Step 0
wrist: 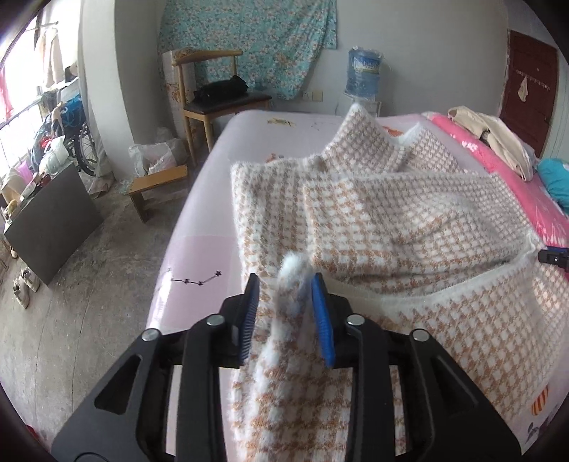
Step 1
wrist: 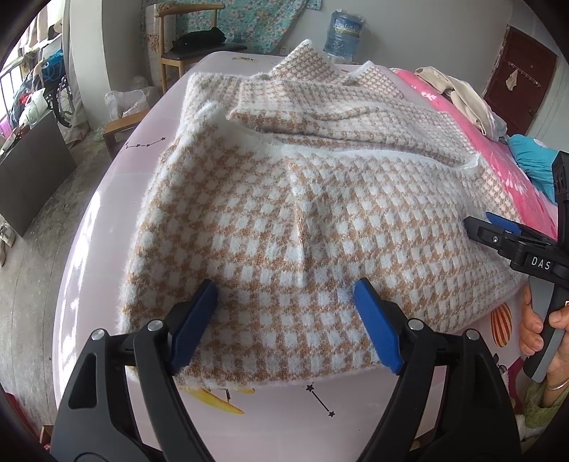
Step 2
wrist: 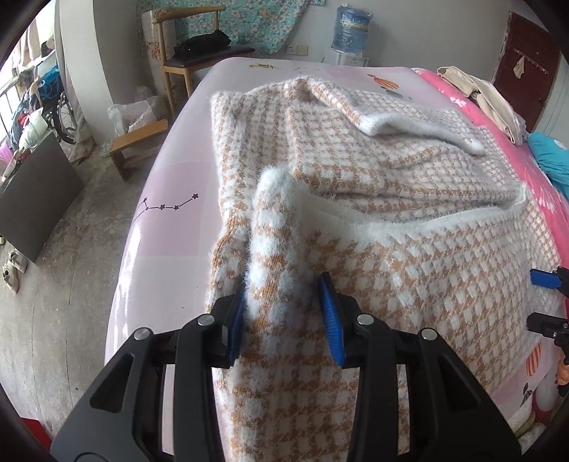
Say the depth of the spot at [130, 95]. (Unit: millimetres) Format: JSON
{"value_mm": 949}
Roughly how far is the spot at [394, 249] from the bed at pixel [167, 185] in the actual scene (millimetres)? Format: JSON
{"value_mm": 187}
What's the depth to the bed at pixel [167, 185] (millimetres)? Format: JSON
{"value_mm": 173}
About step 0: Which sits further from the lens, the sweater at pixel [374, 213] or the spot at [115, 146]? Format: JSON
{"value": "spot at [115, 146]"}
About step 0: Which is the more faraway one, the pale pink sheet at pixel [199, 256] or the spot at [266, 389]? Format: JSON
{"value": "pale pink sheet at pixel [199, 256]"}
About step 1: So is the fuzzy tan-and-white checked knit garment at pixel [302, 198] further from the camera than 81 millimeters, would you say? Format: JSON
{"value": true}
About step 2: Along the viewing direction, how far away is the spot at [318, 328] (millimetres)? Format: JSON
{"value_mm": 102}
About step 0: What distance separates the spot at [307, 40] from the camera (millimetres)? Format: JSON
{"value_mm": 1187}
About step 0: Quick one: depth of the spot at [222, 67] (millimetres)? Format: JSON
{"value_mm": 1254}
